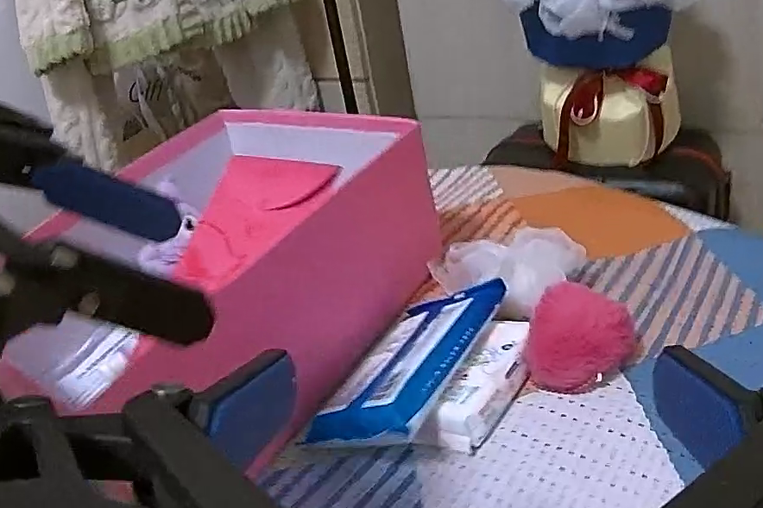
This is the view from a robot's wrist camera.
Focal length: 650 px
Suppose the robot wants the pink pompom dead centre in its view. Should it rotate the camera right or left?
right

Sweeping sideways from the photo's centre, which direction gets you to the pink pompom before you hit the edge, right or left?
right

